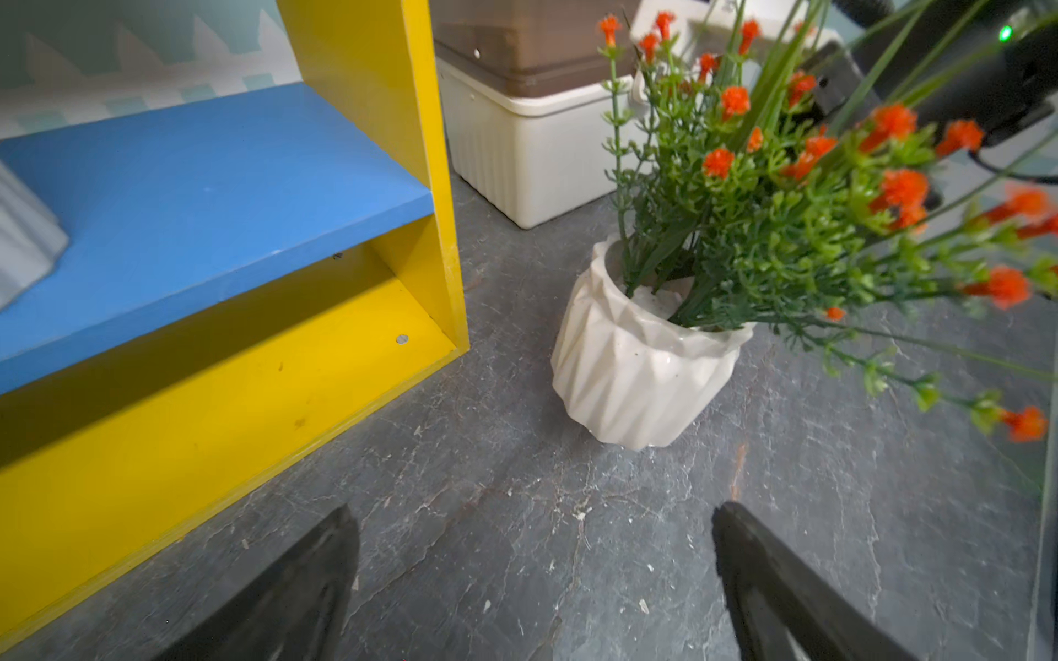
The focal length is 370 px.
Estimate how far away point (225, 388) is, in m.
0.266
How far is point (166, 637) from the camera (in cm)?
18.9
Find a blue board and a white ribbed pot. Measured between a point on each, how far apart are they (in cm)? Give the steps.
Blue board: at (200, 198), depth: about 18.8 cm
White ribbed pot: at (641, 370), depth: about 17.1 cm
Gap in the image plane: about 23.3 cm
Depth gap = 18.8 - 17.1 = 1.7 cm
Total distance = sqrt(gap in the image plane^2 + depth gap^2) = sqrt(23.3^2 + 1.7^2) = 23.4 cm
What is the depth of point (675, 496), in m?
0.250
